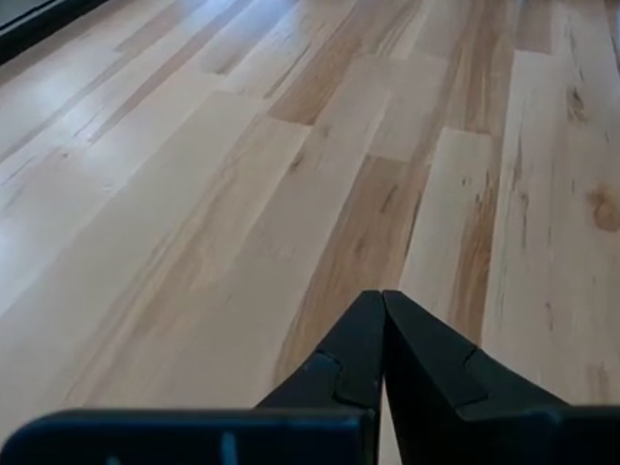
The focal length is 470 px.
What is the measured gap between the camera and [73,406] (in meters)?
0.205

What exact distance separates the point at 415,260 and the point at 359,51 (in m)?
0.241

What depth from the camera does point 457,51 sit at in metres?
0.414

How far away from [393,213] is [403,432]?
20.3 cm

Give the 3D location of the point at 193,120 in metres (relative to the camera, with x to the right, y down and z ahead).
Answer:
(-0.084, -0.081, 0.346)

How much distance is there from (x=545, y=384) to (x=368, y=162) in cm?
17.0

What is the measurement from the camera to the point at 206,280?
24.8cm

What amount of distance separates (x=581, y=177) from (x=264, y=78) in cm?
24.9

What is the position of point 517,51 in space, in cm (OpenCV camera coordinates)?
(18.9, -16.5, 41.2)

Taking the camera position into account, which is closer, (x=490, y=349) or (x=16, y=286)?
(x=490, y=349)

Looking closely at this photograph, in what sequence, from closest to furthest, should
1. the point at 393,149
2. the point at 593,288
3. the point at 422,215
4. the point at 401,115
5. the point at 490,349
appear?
the point at 490,349 → the point at 593,288 → the point at 422,215 → the point at 393,149 → the point at 401,115

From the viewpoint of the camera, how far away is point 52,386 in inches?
8.32

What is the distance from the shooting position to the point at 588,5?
48.0 centimetres

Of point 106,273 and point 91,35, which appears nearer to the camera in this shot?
point 106,273

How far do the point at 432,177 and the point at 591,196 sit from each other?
10.0cm

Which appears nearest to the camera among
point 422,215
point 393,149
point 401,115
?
point 422,215

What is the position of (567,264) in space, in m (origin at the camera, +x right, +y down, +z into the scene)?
(0.140, 0.017, 0.247)

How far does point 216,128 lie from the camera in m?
0.340

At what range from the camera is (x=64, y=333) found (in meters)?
0.229

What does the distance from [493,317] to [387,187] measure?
10.6cm

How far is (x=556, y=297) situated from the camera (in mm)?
232

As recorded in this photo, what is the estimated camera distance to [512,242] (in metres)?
0.258

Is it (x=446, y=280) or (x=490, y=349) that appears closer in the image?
(x=490, y=349)
